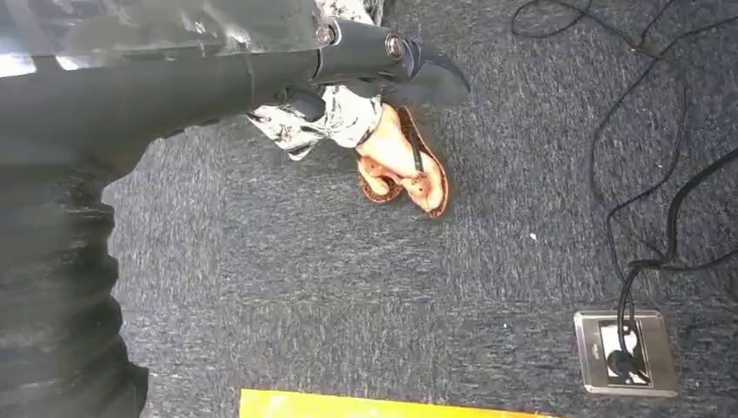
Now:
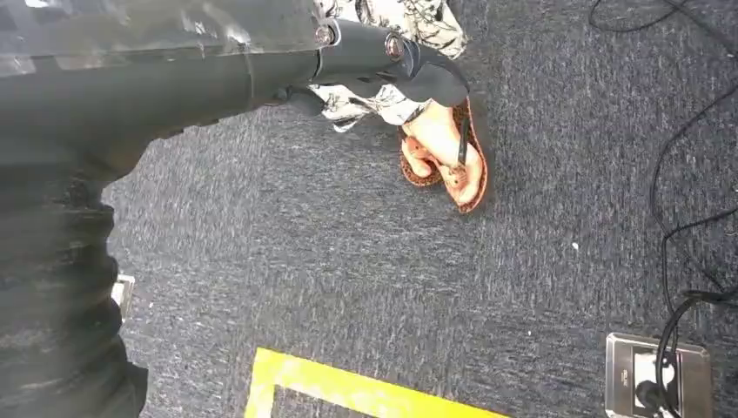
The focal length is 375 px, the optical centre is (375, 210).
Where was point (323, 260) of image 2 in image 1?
[297, 289]
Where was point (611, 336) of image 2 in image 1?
[578, 315]
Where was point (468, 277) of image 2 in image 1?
[440, 282]
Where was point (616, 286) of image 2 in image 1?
[574, 267]
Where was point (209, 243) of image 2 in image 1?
[176, 290]
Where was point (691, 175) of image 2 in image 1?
[620, 157]
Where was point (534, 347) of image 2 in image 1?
[512, 339]
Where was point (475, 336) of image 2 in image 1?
[455, 338]
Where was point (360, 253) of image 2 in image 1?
[333, 276]
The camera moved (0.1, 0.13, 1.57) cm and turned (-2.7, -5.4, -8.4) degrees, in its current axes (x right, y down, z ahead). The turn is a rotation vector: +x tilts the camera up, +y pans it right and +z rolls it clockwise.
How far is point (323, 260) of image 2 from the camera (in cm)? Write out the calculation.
Match in image 1: (297, 289)
Lens distortion: small
With the camera's turn undone = (297, 289) rotated by (2.7, 5.4, 8.4) degrees = (325, 260)
Shift in x = 325 − 323 = 2 px, too small to triangulate
Estimated depth ≈ 75.9 cm
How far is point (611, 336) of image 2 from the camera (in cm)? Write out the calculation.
Match in image 1: (578, 315)
Lens distortion: small
With the camera's turn undone = (578, 315) rotated by (2.7, 5.4, 8.4) degrees = (605, 334)
Shift in x = 605 − 611 = -6 px, too small to triangulate
Estimated depth ≈ 54.0 cm
